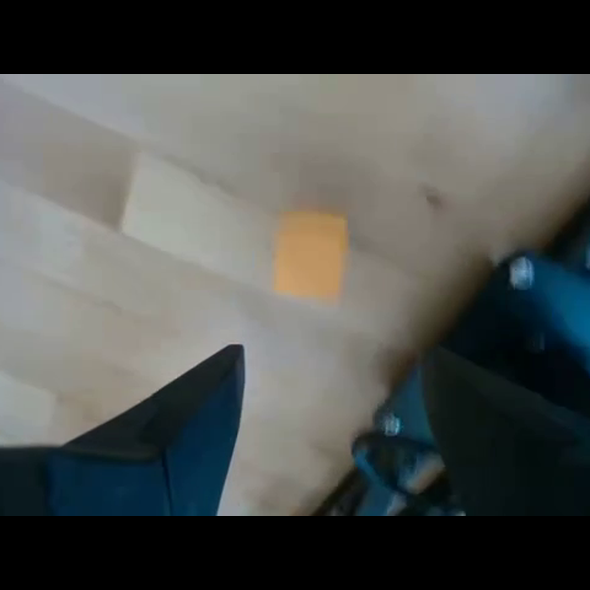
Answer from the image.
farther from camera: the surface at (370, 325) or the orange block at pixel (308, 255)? surface at (370, 325)
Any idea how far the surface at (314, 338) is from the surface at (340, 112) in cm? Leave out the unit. 12.4
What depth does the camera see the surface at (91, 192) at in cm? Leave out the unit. 20.3
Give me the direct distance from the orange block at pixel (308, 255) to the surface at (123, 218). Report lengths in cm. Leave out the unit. 10.5
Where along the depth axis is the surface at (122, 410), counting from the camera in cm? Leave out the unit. 28.9
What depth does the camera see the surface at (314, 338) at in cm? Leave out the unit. 23.6
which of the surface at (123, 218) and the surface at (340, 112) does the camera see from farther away surface at (123, 218)
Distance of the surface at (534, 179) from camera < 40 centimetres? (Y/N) Y
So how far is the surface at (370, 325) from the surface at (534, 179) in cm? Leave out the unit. 10.7
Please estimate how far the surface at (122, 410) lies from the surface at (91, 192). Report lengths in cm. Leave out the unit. 16.2
